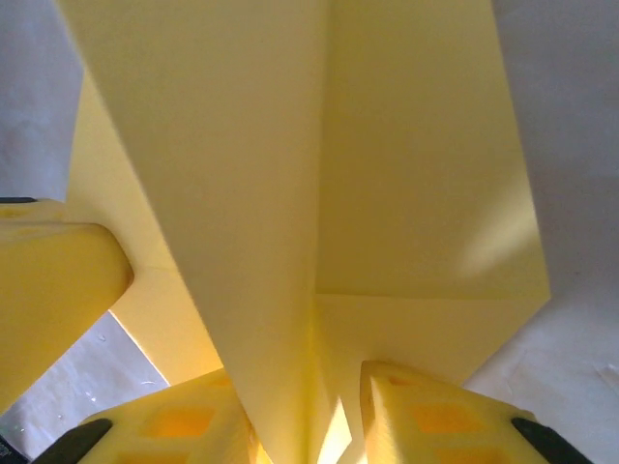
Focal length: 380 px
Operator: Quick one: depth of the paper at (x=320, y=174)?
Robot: ~8.3cm.
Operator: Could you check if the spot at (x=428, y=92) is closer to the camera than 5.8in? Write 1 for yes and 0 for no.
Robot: 1
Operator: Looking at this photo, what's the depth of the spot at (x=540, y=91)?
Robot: ~6.7cm.
